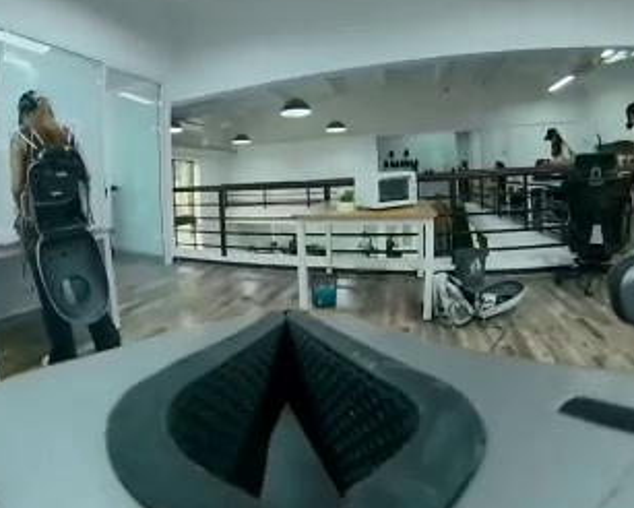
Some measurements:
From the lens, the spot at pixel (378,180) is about 225 centimetres away.
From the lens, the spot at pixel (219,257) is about 384 centimetres away.
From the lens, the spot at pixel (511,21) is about 232 centimetres away.
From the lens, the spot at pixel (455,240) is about 356 centimetres away.
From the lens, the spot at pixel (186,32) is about 313 centimetres away.
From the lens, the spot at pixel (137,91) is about 300 centimetres away.
